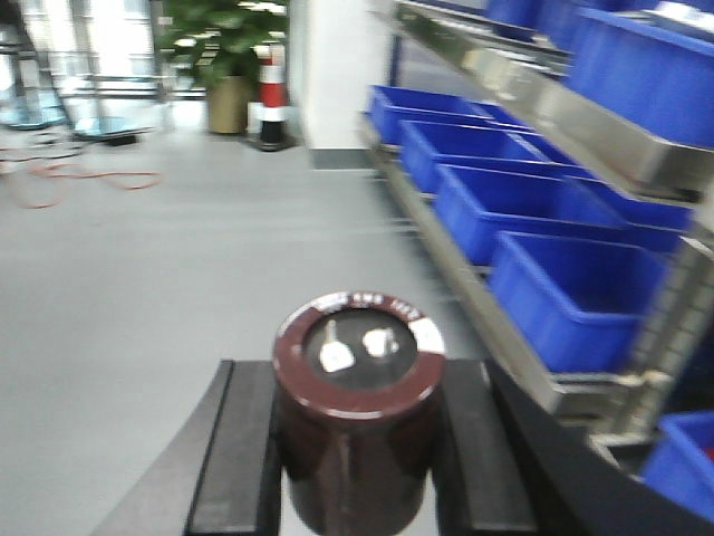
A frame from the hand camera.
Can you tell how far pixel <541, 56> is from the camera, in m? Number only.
1.55
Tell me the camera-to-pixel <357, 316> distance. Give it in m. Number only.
0.11
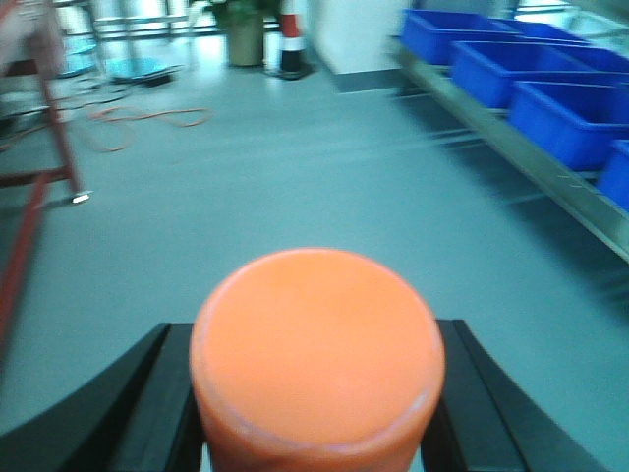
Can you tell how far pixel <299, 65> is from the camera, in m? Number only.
2.93
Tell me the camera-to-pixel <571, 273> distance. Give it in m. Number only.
1.64
